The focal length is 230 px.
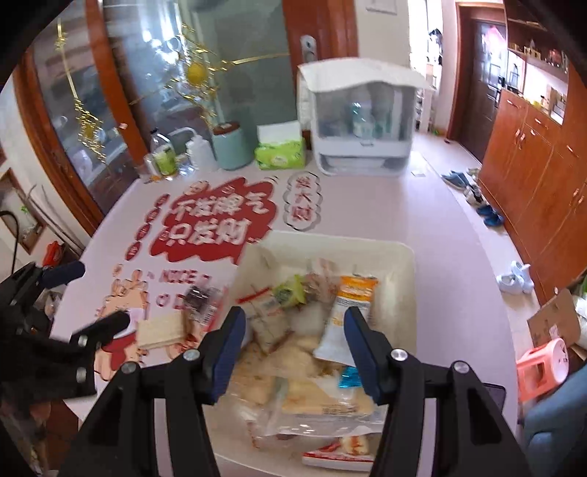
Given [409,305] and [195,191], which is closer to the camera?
[409,305]

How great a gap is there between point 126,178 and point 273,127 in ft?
5.11

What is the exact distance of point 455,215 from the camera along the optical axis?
1.409ft

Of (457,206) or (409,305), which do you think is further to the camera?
(457,206)

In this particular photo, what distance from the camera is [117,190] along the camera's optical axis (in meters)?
1.28

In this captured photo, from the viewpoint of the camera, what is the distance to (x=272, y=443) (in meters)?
0.21

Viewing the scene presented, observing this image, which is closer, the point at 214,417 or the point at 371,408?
the point at 371,408

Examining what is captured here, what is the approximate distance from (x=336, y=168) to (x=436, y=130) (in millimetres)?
2950

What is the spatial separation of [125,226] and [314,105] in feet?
2.08

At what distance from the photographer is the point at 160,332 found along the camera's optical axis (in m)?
0.32

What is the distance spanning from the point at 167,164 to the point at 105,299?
1.580 feet

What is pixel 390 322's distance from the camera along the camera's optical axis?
0.31 meters

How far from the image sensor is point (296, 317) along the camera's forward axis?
334 millimetres

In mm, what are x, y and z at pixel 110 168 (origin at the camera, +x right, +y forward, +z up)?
(-1377, 1171, 632)

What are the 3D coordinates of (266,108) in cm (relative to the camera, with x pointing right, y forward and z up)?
(-8.5, 59.2, 45.1)

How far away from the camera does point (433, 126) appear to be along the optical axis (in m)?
2.31

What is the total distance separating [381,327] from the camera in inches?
12.01

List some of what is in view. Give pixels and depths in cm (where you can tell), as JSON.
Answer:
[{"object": "orange-and-white packet", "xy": [341, 316]}, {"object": "white bin", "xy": [404, 264], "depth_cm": 30.4}, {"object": "white cabinet box", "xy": [363, 121], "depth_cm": 43.4}, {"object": "green tissue pack", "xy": [281, 152], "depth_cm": 56.4}, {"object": "dark clear-wrapped snack", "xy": [200, 297]}, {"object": "teal canister", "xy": [229, 147], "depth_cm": 58.0}]
